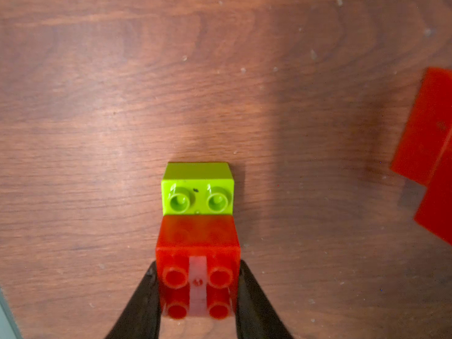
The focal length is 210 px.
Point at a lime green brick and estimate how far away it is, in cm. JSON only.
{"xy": [196, 184], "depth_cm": 9.1}
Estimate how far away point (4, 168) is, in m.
0.108
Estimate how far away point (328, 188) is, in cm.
11.2
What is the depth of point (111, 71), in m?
0.093
